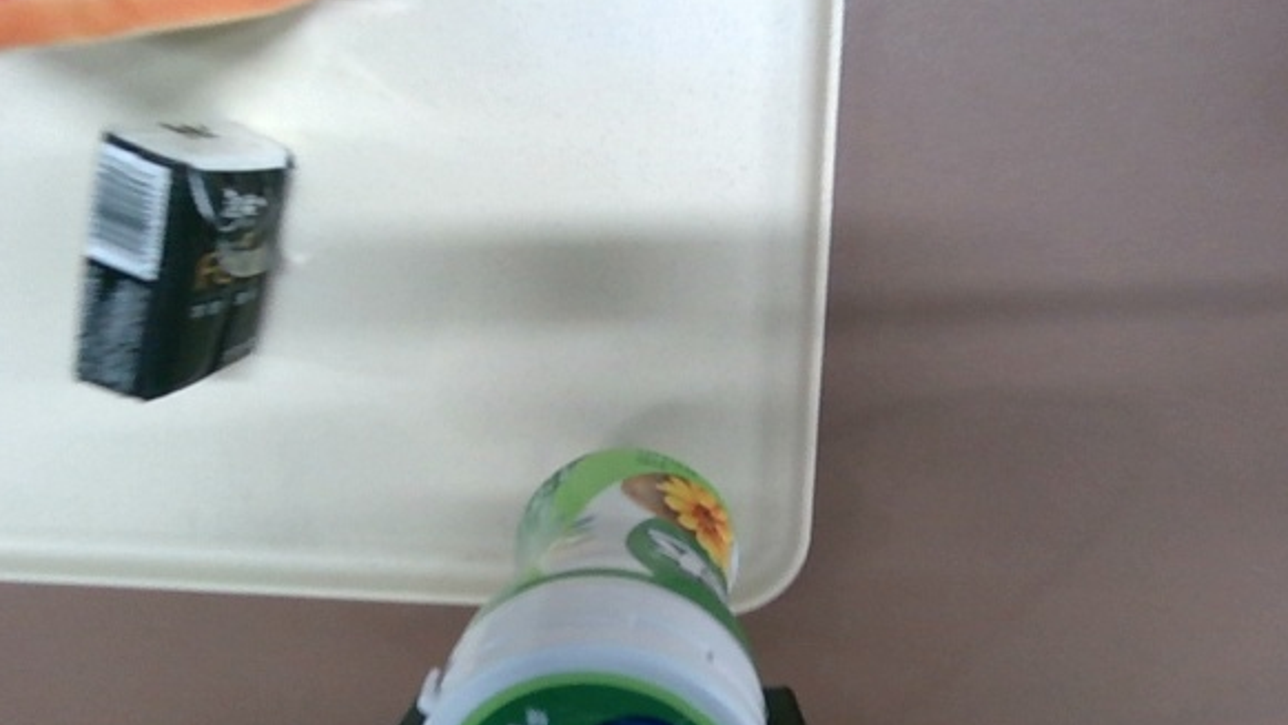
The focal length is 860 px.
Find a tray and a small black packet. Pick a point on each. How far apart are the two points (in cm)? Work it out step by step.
Tray: at (559, 138), depth ≈ 26.0 cm
Small black packet: at (191, 198), depth ≈ 22.5 cm
Gap across the image ≈ 9.7 cm
Depth gap = 26.0 - 22.5 = 3.5 cm
Total distance = √(gap across the image² + depth gap²) = √(9.7² + 3.5²) = 10.3 cm
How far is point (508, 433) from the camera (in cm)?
29.8
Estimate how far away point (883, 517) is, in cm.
29.8
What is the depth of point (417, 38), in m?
0.253
